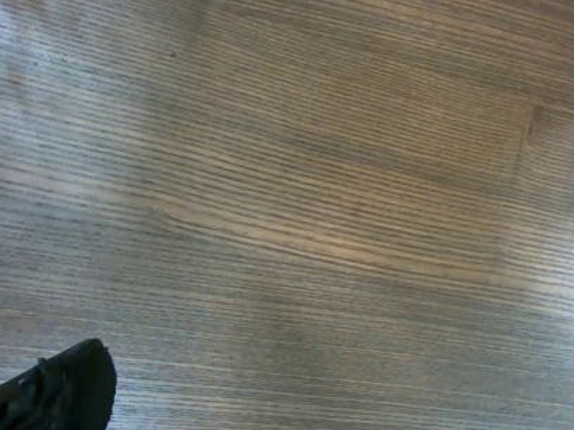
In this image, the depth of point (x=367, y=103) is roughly 8.3 in.
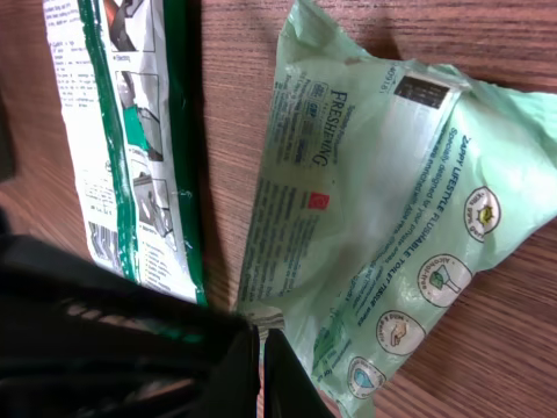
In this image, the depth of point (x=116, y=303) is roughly 4.2 in.
